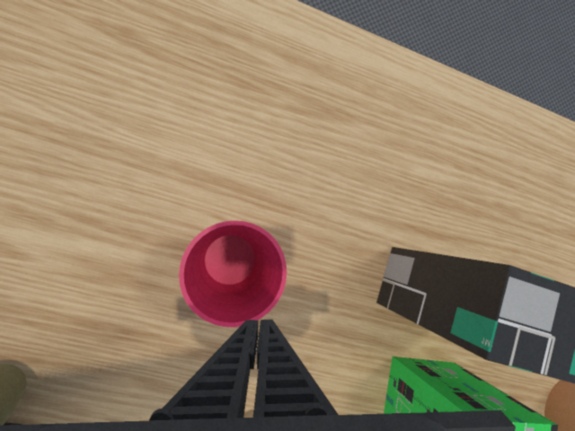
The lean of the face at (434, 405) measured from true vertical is 0 degrees.
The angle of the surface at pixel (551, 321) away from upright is 90 degrees.
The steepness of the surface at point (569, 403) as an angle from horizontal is 87 degrees.
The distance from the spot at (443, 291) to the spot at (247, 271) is 6.4 inches.
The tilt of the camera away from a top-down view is 12 degrees.
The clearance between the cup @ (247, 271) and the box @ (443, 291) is 4.6 inches.
